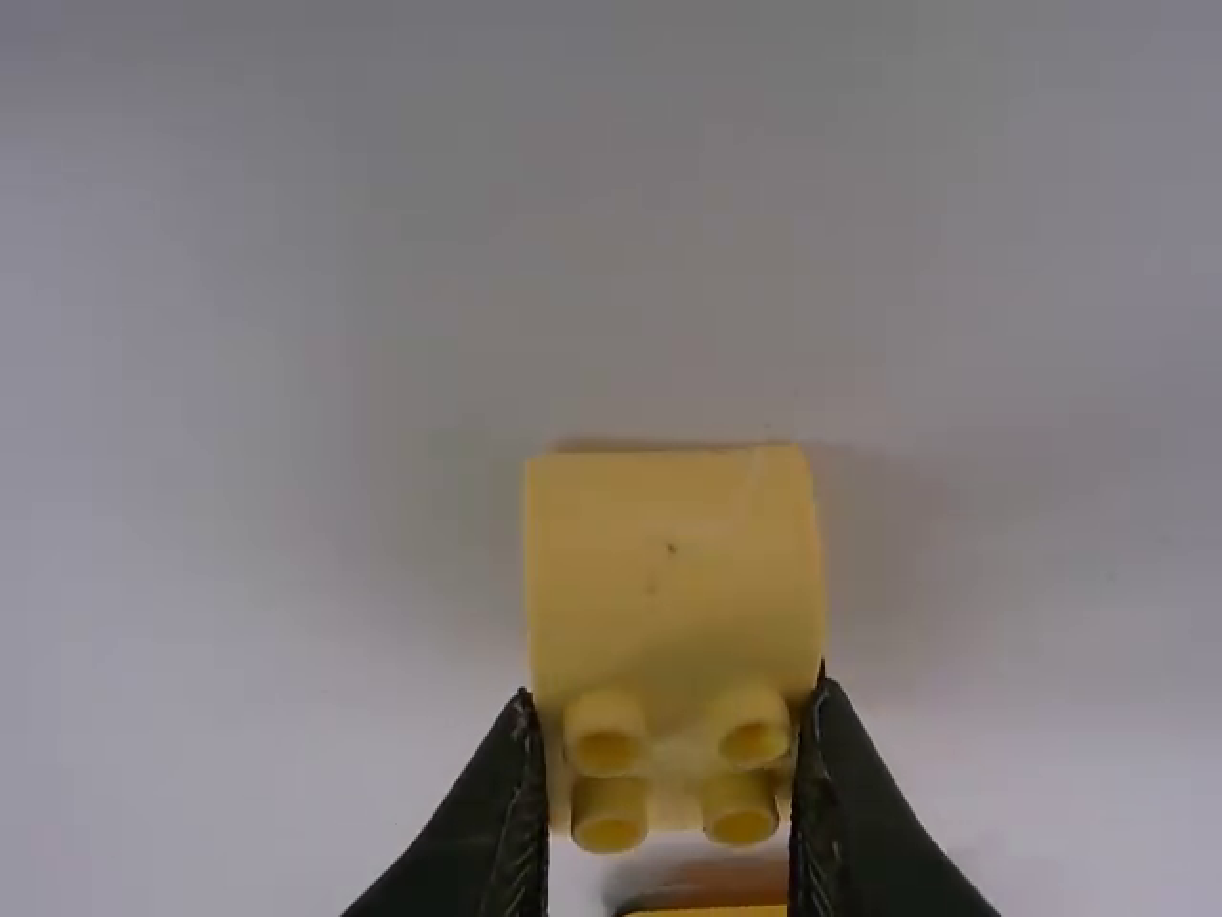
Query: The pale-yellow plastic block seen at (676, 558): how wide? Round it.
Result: About 3 centimeters
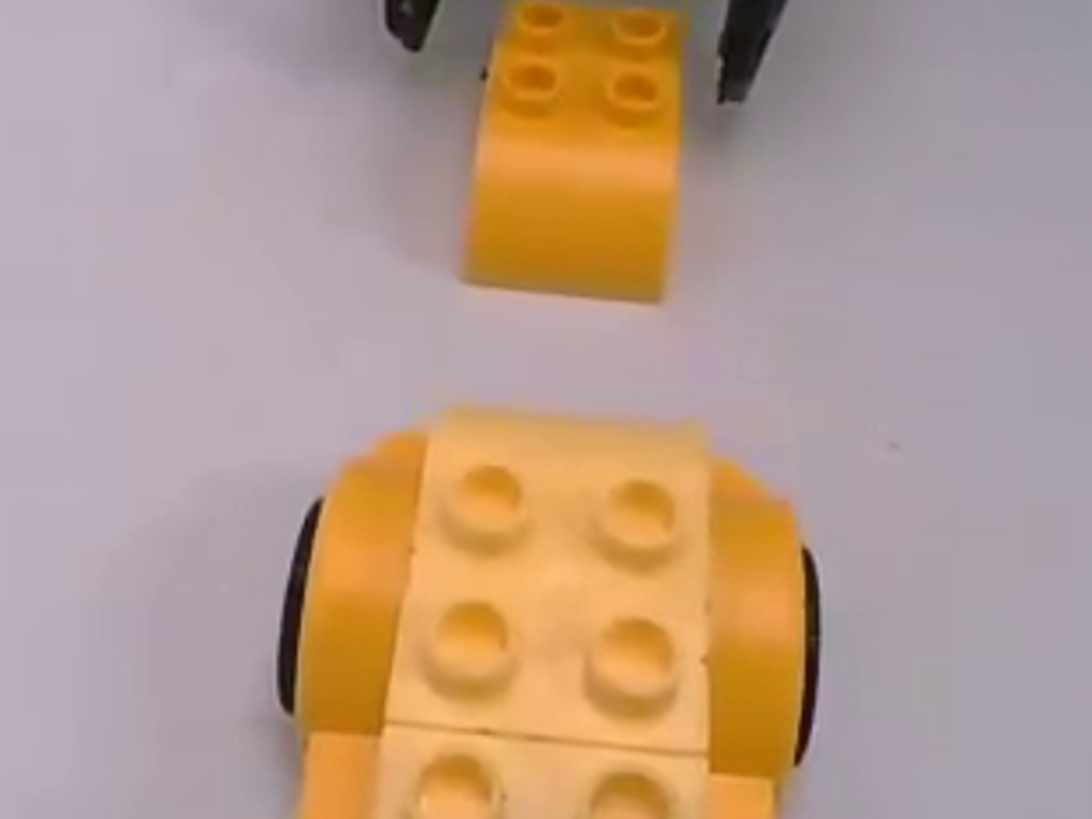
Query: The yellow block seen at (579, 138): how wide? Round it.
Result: About 3 centimeters
